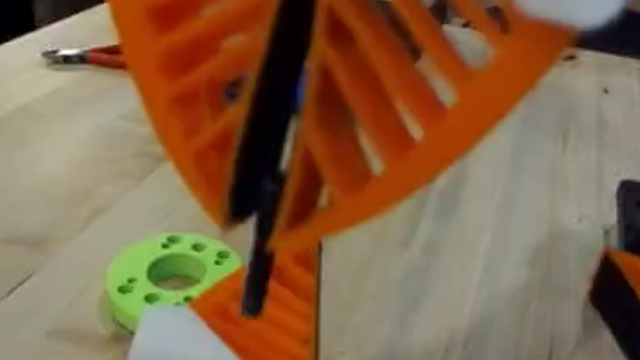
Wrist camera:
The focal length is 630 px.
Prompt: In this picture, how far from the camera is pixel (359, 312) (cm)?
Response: It's about 41.0 cm away.

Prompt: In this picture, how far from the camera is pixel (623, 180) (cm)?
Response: It's about 56.5 cm away.

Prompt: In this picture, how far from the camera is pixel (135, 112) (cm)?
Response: It's about 63.4 cm away.

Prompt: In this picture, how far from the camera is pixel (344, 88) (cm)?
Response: It's about 11.7 cm away.

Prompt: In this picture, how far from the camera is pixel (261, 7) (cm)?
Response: It's about 12.0 cm away.

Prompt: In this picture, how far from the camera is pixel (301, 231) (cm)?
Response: It's about 12.7 cm away.

